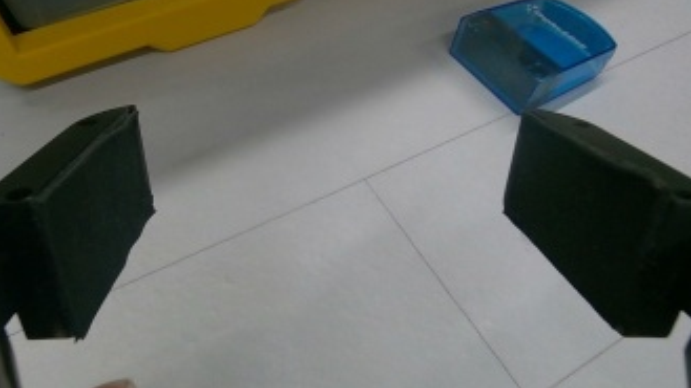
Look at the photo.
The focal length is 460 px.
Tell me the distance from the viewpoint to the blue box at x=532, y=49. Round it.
8in.

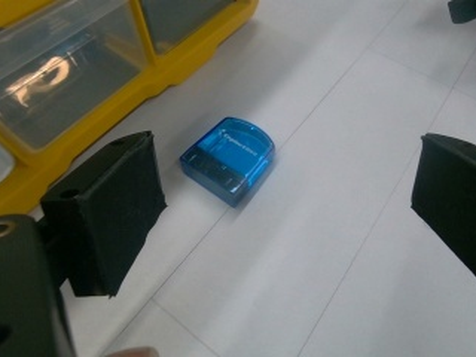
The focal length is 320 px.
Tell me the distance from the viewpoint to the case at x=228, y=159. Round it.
9in.

